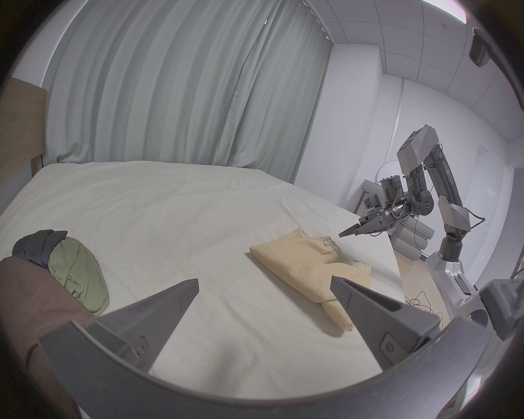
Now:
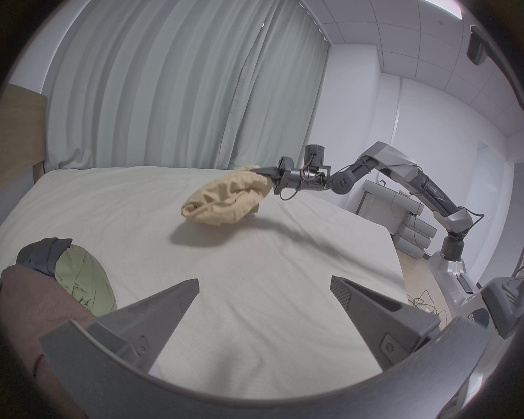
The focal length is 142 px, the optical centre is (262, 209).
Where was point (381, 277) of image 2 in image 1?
[379, 276]
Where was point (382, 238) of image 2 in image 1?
[381, 239]
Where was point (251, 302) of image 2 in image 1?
[246, 298]
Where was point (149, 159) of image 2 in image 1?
[147, 154]
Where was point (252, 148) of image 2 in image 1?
[252, 145]
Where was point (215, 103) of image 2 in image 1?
[215, 98]
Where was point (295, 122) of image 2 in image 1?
[295, 120]
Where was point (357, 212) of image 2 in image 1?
[355, 211]
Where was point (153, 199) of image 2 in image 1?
[150, 193]
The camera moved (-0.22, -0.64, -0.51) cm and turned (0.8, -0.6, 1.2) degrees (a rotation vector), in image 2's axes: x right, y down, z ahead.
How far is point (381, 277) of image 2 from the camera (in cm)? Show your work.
Match in image 1: (379, 276)
Lens distortion: too large to triangulate
Estimated depth: about 33.9 cm
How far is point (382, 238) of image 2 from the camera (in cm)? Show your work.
Match in image 1: (381, 239)
Lens distortion: too large to triangulate
Estimated depth: about 64.8 cm
